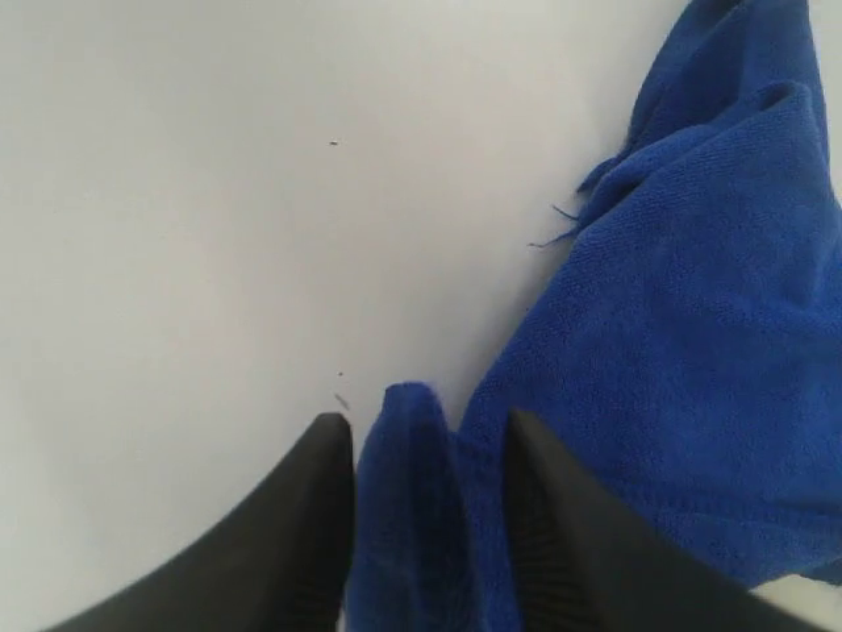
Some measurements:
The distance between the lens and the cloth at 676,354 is 21.2 centimeters.
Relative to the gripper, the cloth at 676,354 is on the right.
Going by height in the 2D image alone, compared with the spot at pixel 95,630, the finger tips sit higher.
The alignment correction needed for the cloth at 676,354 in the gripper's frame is 8.2 centimeters to the right and 2.3 centimeters down.
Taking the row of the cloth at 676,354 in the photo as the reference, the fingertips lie below it.
